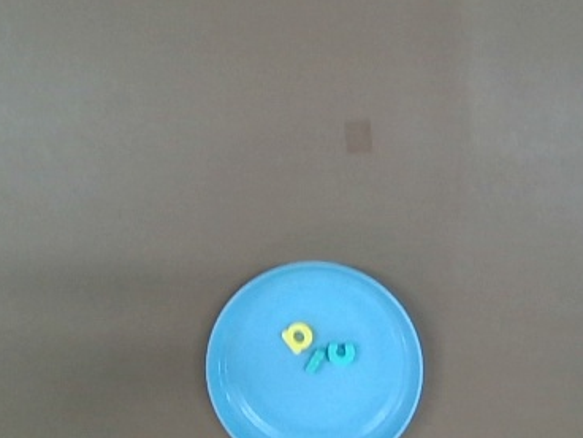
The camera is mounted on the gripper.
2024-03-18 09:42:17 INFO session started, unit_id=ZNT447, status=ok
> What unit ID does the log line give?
The unit ID is ZNT447
> Compute the depth of the blue plate located at <274, 418> in camera coordinates.
0.576 m
> need distance the spot at pixel <328, 80> to the blue plate located at <274, 418>
0.319 m
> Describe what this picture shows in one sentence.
A round blue plate holding one small yellow piece and two small green pieces sits on a plain brownish surface.
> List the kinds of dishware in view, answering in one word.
Plate
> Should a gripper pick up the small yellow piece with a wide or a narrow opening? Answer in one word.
Narrow
> Quick one: depth of the spot at pixel <536, 29>?
0.544 m
